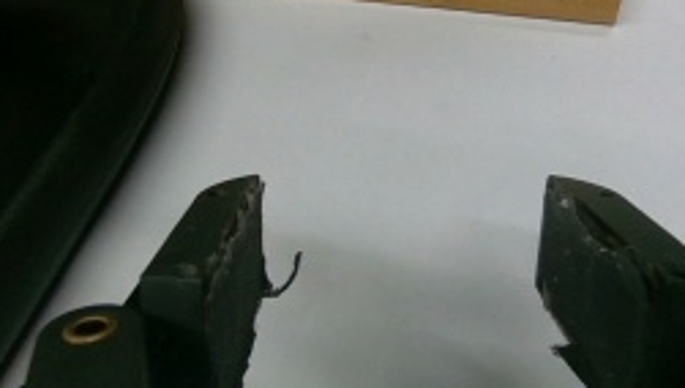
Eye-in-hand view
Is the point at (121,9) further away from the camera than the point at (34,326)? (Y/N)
Y
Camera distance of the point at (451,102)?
16.4 centimetres
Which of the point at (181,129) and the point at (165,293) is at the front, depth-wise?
The point at (165,293)
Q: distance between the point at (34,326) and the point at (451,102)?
12.0 centimetres
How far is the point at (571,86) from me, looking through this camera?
15.9 centimetres
